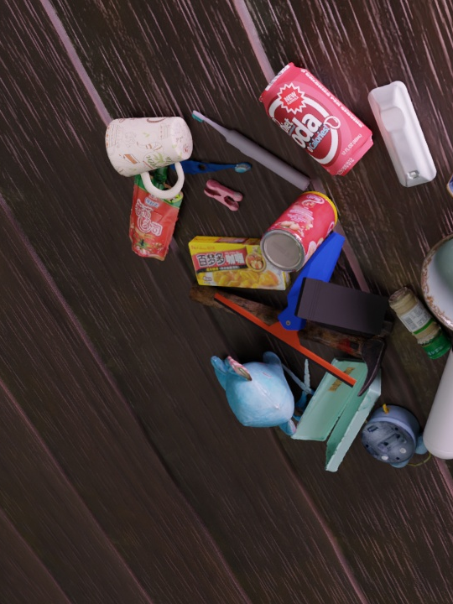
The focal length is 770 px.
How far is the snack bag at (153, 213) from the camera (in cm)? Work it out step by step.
Edge pixels: (163, 167), (153, 258)
Actual span ≈ 14.0 cm
Span in pixels = √((163 - 153)² + (258 - 167)²) = 92 px
Depth = focal length · actual span / span in pixels = 770 · 14.0 / 92 = 117.2 cm
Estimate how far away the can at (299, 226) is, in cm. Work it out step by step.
Edge pixels: (328, 196), (271, 265)
Actual span ≈ 12.1 cm
Span in pixels = √((328 - 271)² + (265 - 196)²) = 89 px
Depth = focal length · actual span / span in pixels = 770 · 12.1 / 89 = 104.7 cm
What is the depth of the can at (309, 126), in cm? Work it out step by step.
Edge pixels: (273, 78), (359, 160)
Actual span ≈ 15.1 cm
Span in pixels = √((359 - 273)² + (160 - 78)²) = 119 px
Depth = focal length · actual span / span in pixels = 770 · 15.1 / 119 = 97.7 cm
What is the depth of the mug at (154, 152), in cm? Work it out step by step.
Edge pixels: (105, 148), (193, 148)
Actual span ≈ 12.3 cm
Span in pixels = 193 - 105 = 88 px
Depth = focal length · actual span / span in pixels = 770 · 12.3 / 88 = 107.6 cm
